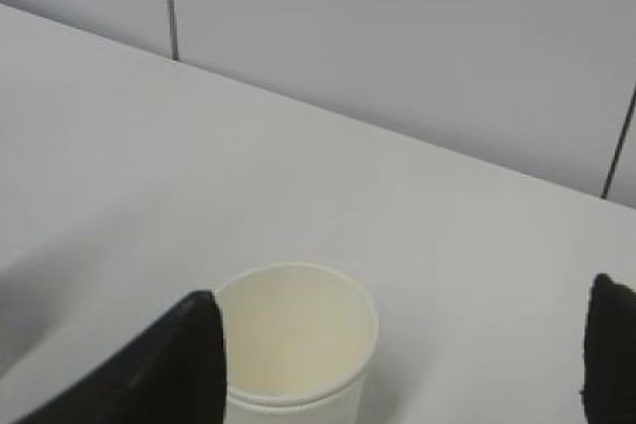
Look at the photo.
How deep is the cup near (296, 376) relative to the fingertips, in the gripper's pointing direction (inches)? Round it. It's 6 inches.
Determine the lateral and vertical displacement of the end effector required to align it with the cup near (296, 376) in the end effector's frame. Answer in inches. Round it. In the gripper frame, pointing the fingers straight at the cup near (296, 376) calls for a shift of 2 inches left and 5 inches down.
